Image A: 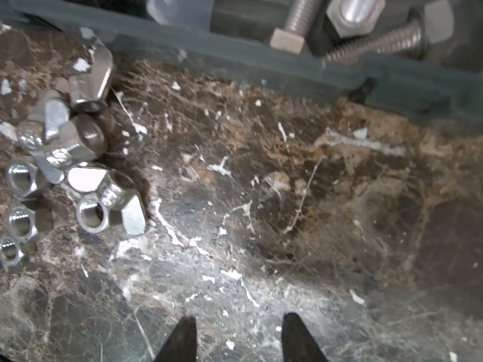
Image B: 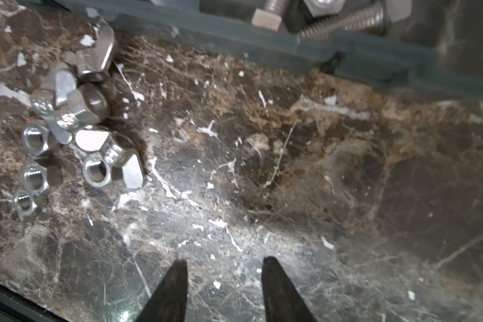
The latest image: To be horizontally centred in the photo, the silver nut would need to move right.
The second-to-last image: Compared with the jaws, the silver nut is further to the left in the image.
